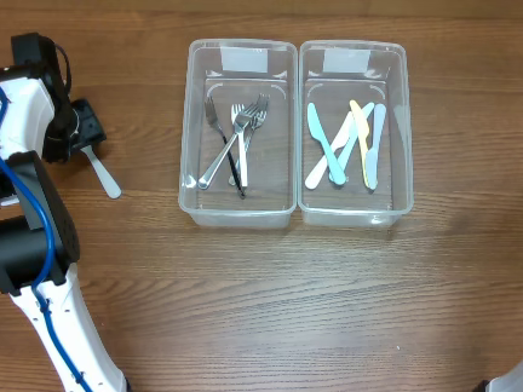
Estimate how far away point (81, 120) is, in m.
0.876
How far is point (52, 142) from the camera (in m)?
0.868
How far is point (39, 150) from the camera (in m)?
0.628
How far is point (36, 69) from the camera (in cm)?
69.4
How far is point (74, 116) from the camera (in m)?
0.830
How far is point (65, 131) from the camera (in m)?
0.828
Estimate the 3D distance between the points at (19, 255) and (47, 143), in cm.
36.4
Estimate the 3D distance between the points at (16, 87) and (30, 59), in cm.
12.0
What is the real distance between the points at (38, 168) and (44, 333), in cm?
18.7
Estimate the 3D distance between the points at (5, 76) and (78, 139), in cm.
19.3
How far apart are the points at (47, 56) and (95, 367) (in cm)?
44.9
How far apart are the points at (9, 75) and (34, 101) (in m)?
0.072
